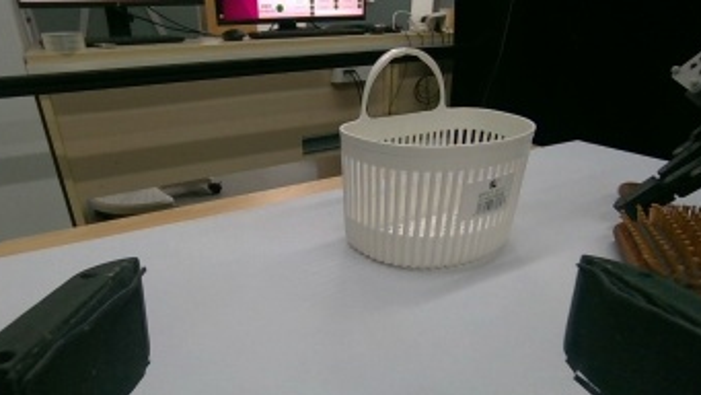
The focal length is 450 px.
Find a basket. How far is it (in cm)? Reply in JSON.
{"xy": [434, 161], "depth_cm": 30.7}
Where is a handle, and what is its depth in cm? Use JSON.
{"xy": [397, 52], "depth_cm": 37.6}
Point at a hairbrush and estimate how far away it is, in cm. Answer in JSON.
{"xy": [679, 241], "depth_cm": 31.6}
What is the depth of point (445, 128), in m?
0.422
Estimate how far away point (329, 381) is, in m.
0.248
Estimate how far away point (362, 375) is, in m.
0.252
